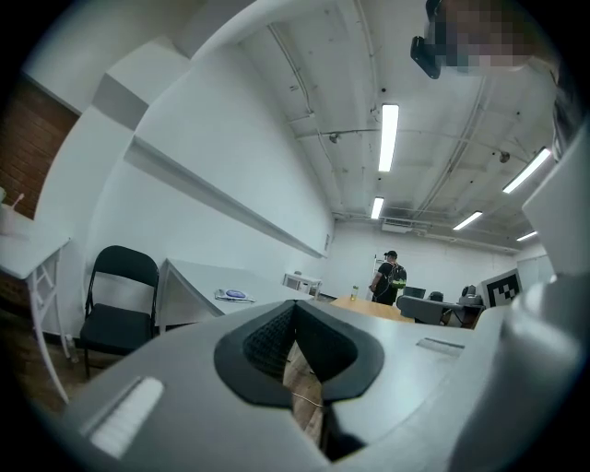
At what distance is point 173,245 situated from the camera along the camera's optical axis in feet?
3.134

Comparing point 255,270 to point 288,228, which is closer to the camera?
point 255,270

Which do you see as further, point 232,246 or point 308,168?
point 308,168

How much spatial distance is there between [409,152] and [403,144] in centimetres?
24.7

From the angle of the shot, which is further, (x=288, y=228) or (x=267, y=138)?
(x=288, y=228)

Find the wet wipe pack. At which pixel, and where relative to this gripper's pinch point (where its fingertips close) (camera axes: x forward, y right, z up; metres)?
(234, 294), offset (0.562, -0.326, -0.284)

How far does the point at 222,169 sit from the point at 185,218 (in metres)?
0.550

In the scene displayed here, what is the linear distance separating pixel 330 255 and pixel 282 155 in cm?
412.0

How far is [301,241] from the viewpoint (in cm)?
285.3

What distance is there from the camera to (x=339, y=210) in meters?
4.578

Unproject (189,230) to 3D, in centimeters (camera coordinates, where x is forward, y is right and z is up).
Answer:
(107.0, -93.4, 0.5)

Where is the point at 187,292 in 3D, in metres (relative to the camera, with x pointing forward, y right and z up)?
(1.060, -1.004, -0.578)

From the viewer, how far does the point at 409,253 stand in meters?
3.907

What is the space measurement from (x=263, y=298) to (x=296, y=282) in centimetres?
240.1

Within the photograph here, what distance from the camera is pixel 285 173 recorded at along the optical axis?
2.007 metres

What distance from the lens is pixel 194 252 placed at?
1129 mm

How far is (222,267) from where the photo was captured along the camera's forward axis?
1.405 m

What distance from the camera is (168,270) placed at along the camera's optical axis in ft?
2.935
